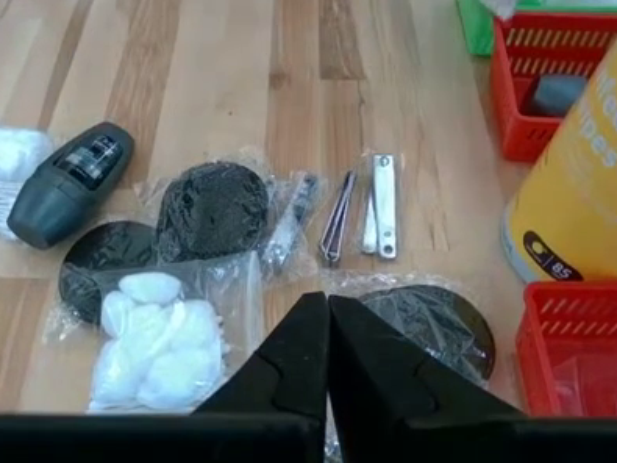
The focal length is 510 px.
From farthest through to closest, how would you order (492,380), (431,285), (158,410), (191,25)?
(191,25) → (431,285) → (492,380) → (158,410)

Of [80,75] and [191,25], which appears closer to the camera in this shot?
[80,75]

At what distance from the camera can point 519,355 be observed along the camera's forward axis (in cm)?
30.8

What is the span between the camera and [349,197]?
0.370 meters

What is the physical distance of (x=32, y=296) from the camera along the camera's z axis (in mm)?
323

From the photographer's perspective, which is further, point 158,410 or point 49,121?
point 49,121

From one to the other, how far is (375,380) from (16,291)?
1.070 feet

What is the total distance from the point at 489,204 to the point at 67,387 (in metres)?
0.306

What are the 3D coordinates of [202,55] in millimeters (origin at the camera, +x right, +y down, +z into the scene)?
(-95, -157, 445)

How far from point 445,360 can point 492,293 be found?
0.207 ft

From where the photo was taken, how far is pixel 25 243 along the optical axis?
1.068 ft

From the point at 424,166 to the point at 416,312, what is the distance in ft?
0.401

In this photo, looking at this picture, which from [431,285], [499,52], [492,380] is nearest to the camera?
[492,380]

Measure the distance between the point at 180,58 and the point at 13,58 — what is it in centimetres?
15.2

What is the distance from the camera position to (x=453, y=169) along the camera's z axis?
0.387m

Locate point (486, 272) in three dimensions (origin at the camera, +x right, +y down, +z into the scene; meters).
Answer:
(0.117, 0.027, 0.343)

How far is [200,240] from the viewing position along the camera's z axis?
1.073 ft

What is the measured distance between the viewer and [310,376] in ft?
0.225

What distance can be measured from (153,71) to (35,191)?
0.555ft

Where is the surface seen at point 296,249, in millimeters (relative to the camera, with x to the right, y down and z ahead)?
(-9, 12, 347)

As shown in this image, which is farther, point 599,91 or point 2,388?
point 2,388

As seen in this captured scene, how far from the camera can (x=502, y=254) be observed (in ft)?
1.152

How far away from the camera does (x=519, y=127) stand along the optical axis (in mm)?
352
